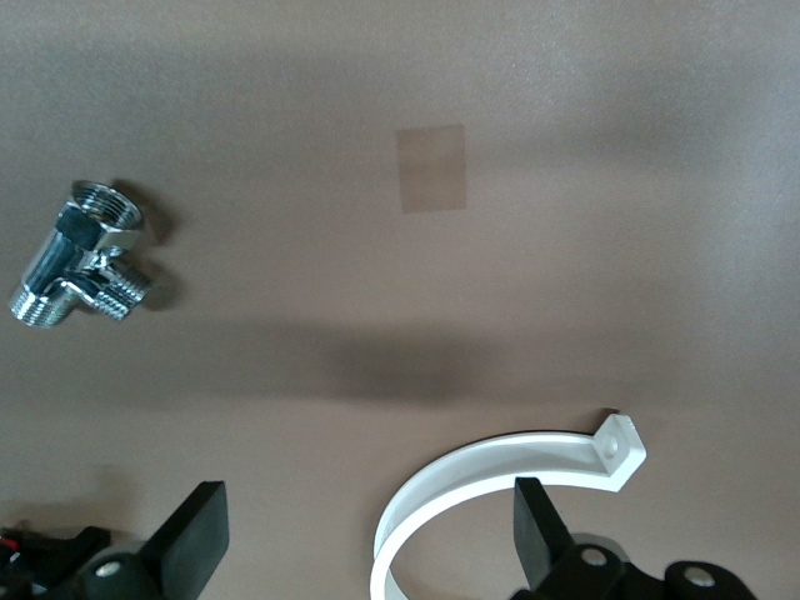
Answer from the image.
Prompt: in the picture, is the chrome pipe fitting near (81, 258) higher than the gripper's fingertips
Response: yep

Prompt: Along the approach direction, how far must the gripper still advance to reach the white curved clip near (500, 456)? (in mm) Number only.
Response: 52

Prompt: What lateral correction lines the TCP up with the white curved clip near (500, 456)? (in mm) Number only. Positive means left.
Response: -54

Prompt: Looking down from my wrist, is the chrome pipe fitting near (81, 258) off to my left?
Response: yep

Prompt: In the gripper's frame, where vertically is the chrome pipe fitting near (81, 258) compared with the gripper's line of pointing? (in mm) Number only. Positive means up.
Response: 78

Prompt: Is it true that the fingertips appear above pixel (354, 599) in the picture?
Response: yep

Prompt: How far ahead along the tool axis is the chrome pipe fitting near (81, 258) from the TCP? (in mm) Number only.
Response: 10

